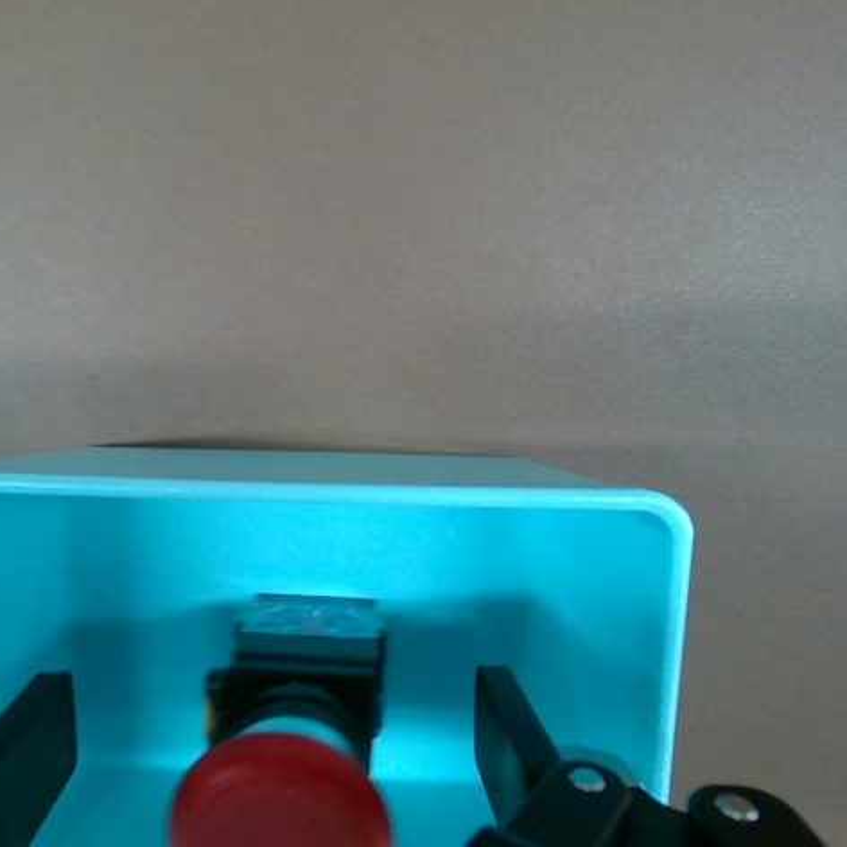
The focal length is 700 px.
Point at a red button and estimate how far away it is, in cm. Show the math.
Pixel: (282, 806)
Endpoints: (180, 787), (375, 787)
Span in the image = 375 − 180 = 195 px
Actual span ≈ 3.3 cm
Depth = focal length × actual span / span in the image = 700 × 3.3 / 195 = 11.8 cm
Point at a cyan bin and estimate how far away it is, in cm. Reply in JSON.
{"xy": [262, 496], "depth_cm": 12.0}
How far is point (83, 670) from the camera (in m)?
0.198
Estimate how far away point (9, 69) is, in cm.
18.1
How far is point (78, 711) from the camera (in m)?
0.199
